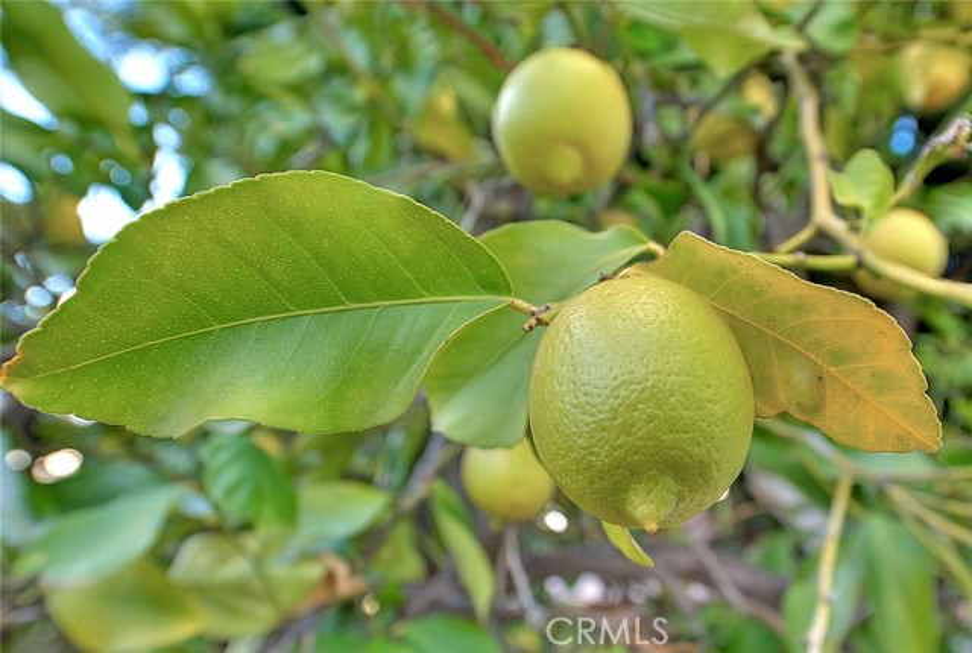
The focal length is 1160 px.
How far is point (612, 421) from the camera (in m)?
0.296
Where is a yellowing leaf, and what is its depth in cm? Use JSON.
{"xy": [813, 348], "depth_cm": 31.2}
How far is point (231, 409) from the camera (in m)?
0.313
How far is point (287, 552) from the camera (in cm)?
64.6
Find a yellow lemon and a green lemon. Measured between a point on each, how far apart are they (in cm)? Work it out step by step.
Yellow lemon: at (506, 482), depth: about 58.1 cm
Green lemon: at (640, 403), depth: about 29.5 cm
Offset in the image plane: about 6.5 cm
Depth offset = 58.1 - 29.5 = 28.6 cm
Total distance = sqrt(offset in the image plane^2 + depth offset^2) = sqrt(6.5^2 + 28.6^2) = 29.3 cm
